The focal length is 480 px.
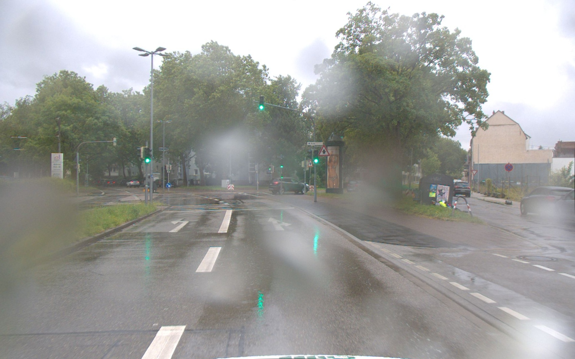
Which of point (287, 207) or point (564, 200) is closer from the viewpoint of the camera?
point (564, 200)

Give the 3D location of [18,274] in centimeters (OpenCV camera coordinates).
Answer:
(-452, 155, 799)

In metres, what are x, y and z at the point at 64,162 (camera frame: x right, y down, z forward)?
(-26.21, -1.55, 55.68)

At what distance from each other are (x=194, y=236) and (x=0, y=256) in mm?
5260

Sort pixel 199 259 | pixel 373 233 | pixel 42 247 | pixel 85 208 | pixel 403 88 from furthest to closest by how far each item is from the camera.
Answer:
pixel 403 88, pixel 85 208, pixel 373 233, pixel 42 247, pixel 199 259

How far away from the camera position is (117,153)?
222ft

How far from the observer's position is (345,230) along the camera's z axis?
14.3 meters

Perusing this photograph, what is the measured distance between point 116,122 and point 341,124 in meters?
40.6

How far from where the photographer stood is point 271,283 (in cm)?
717

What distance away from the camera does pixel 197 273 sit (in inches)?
311

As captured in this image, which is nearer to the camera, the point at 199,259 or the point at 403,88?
the point at 199,259

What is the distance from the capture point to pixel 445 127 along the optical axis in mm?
31710

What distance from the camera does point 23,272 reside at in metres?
8.10

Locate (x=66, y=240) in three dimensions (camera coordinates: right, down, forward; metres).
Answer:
(-5.00, 1.35, 10.67)

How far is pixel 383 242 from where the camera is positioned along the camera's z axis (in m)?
11.6

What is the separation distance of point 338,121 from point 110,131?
40.8m

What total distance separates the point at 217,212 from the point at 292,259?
45.6 ft

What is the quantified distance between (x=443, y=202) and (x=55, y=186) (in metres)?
38.8

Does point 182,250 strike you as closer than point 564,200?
Yes

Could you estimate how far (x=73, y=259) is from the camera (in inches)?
428

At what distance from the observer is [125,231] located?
48.1 feet

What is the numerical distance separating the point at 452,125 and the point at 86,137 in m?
49.9

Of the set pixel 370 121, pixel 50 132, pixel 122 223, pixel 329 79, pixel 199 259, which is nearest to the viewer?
pixel 199 259
